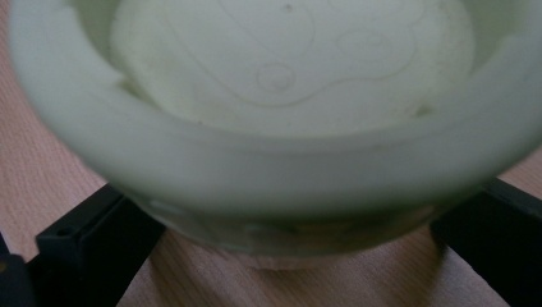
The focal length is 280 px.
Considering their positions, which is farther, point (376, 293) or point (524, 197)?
point (376, 293)

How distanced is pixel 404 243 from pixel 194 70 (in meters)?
0.075

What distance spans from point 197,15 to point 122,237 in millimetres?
52

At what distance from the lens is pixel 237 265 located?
0.090m

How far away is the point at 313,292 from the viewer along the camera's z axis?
86 millimetres

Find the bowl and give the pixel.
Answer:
[275,173]

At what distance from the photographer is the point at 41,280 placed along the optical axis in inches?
1.99

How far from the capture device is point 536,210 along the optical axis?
59mm

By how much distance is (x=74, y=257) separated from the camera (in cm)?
5.4

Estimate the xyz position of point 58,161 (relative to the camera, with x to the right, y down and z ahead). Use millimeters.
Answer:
(-82, 3, 107)

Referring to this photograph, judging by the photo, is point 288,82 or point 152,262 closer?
point 288,82

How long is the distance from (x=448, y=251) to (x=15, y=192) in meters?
0.150

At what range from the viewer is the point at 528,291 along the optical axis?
6.0cm

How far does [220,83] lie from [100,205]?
4.4cm

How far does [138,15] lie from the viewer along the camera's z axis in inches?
2.00

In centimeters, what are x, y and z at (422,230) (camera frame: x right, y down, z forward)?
(4.6, 2.4, 8.4)

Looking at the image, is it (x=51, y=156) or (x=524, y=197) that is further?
(x=51, y=156)

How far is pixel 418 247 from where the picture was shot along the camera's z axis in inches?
3.26
